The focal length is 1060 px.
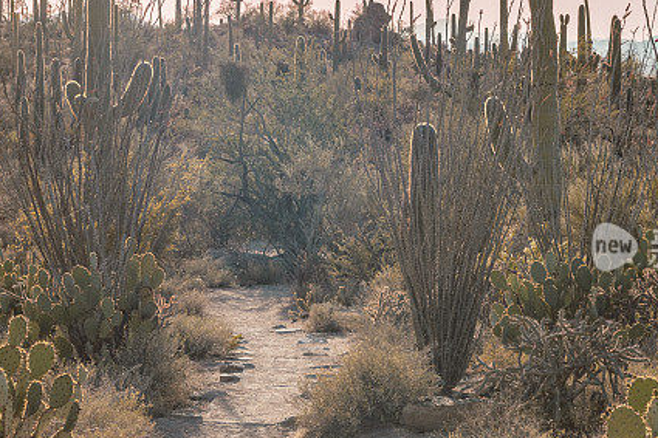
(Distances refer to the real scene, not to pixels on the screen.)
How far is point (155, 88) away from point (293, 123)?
1191 centimetres

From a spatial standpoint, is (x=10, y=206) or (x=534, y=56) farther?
(x=10, y=206)

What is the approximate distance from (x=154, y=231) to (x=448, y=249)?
4721 millimetres

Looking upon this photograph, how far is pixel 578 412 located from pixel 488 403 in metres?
0.84

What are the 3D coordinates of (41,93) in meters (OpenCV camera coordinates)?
(-2.51, -1.09, 9.29)

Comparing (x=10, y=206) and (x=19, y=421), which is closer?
(x=19, y=421)

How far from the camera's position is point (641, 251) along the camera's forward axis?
8865mm

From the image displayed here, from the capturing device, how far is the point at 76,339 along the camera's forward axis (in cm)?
918

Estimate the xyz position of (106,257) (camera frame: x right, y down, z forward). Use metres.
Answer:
(-2.03, 0.35, 9.63)

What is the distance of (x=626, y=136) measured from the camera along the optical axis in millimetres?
9360

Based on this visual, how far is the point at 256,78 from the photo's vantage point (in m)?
27.3

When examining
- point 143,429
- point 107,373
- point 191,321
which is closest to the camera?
point 143,429

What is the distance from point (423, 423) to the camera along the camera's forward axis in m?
8.34

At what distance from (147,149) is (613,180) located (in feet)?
16.4

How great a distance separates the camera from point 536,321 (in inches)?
311

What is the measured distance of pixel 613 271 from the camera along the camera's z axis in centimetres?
860

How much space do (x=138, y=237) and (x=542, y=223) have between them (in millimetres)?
3983

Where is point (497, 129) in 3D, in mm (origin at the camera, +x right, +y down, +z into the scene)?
(1606, -854, 10180)

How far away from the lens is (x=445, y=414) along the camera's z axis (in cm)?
836

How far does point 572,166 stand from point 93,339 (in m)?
6.01

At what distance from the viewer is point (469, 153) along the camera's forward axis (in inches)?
352

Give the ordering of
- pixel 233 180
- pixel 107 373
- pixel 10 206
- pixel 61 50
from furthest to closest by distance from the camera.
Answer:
pixel 61 50
pixel 233 180
pixel 10 206
pixel 107 373

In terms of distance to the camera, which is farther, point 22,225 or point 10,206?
point 10,206
